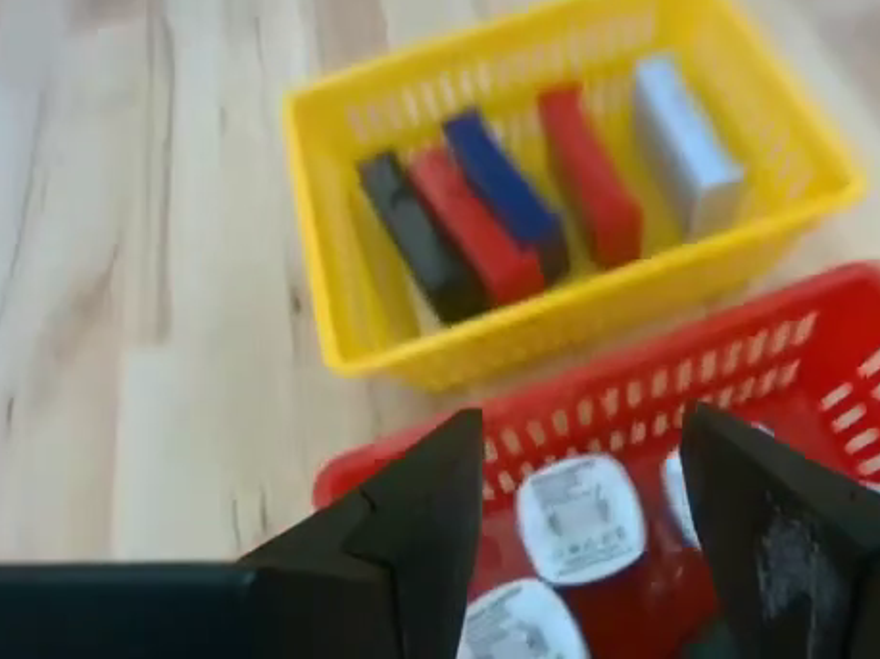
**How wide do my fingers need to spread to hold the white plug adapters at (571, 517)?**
3.1 cm

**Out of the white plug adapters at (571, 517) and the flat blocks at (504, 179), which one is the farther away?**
The flat blocks is farther.

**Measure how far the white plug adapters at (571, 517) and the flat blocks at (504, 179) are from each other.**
Just about 11.2 cm.

